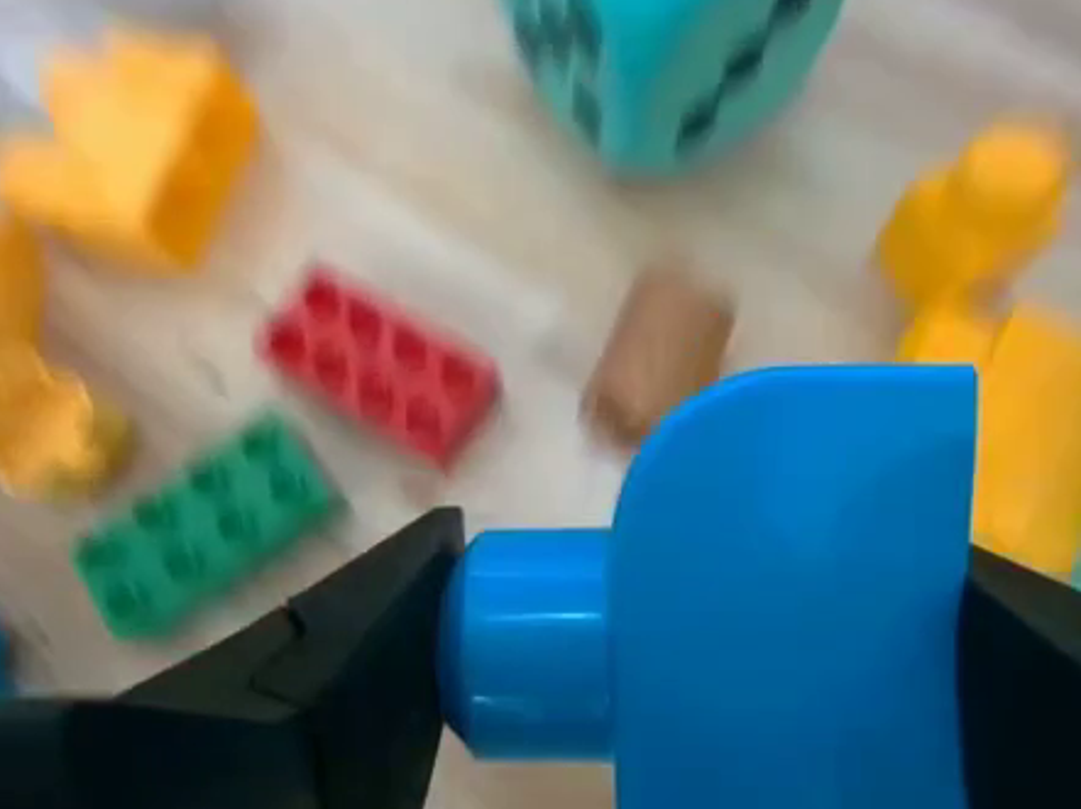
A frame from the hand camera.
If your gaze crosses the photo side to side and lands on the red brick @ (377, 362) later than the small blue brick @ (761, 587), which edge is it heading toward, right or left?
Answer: left
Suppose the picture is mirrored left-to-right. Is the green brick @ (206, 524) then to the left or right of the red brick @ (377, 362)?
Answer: right
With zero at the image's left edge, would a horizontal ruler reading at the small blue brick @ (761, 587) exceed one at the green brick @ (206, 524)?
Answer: yes
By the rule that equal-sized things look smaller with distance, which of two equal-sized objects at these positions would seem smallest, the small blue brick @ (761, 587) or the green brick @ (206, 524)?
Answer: the green brick
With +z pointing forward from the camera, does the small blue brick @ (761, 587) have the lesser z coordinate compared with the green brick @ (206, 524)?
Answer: yes
